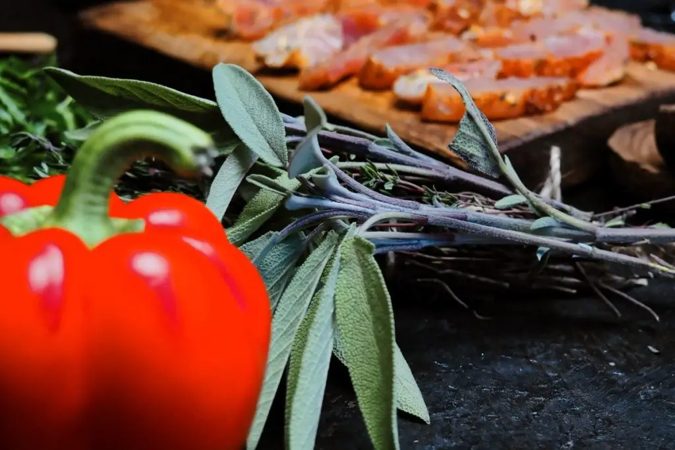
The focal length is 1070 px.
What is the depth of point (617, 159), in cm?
49.1
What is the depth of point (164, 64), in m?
0.609
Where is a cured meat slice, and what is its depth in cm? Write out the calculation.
Pixel: (498, 97)
Endpoints: (422, 105), (577, 89)
Apparent size = √((577 - 422)² + (105 - 89)²) = 156 px
Real size ≈ 7.1 cm
Distance = focal length · real size / apparent size = 1070 · 7.1 / 156 = 48.7 cm
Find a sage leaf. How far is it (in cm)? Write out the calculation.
Pixel: (142, 99)
Endpoints: (45, 70), (237, 139)
Apparent size = √((237 - 45)² + (139 - 70)²) = 204 px
Real size ≈ 6.4 cm
Distance = focal length · real size / apparent size = 1070 · 6.4 / 204 = 33.6 cm
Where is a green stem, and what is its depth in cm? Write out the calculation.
Pixel: (115, 163)
Endpoints: (43, 224), (186, 122)
Apparent size = √((186 - 43)² + (224 - 122)²) = 176 px
Real size ≈ 4.4 cm
Distance = focal length · real size / apparent size = 1070 · 4.4 / 176 = 26.8 cm
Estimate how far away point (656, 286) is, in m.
0.426
